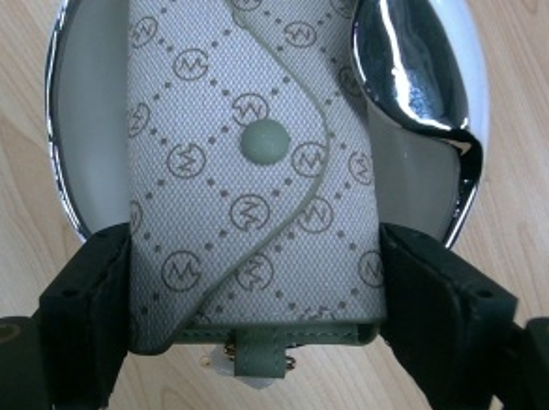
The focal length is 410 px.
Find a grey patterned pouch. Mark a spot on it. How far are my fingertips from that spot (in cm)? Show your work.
Where the fingertips would meet: at (254, 248), depth ≈ 11.2 cm
Grey patterned pouch: at (257, 276), depth ≈ 8.2 cm
Ahead = object depth - fingertip depth = 8.2 - 11.2 = -3.0 cm
Right of the fingertips ≈ -0.2 cm
Down from the fingertips ≈ 0.4 cm
Straight-line distance = √(ahead² + right² + down²) = √((-3.0)² + (-0.2)² + 0.4²) = 3.0 cm
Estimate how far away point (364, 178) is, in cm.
8.6
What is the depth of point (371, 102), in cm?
9.3
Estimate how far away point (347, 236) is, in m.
0.084
